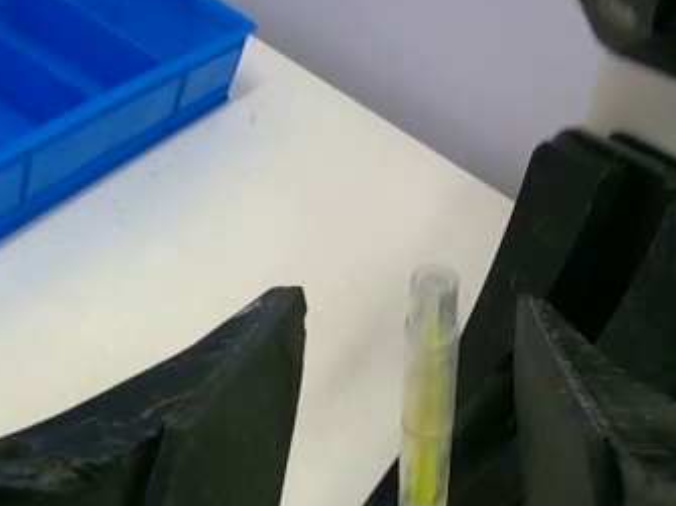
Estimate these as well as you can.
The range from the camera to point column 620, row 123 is 7 in.
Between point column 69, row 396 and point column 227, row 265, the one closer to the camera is point column 69, row 396.
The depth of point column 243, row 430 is 4 in.
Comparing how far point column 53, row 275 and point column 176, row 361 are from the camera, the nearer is point column 176, row 361.
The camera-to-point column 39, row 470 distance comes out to 3 in.
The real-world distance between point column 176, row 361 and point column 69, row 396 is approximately 16 in.
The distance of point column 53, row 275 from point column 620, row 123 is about 18 in.
